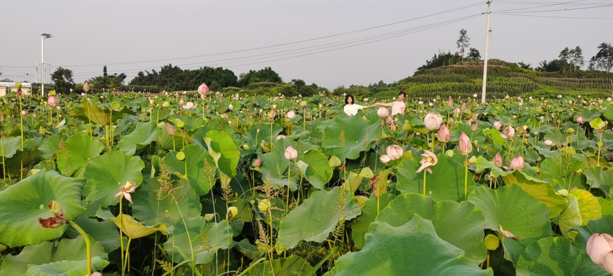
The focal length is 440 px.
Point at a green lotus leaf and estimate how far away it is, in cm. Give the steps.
Location: (442, 220)
Edges: (391, 202), (482, 236)
Apparent span = sqrt((482 - 391)**2 + (236 - 202)**2) = 97 px
Actual span ~ 48.0 cm
Distance from the camera = focal length * actual span / apparent span = 440 * 48.0 / 97 = 217.7 cm
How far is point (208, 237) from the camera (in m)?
2.456
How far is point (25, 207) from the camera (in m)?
2.356
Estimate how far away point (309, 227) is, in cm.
254.7
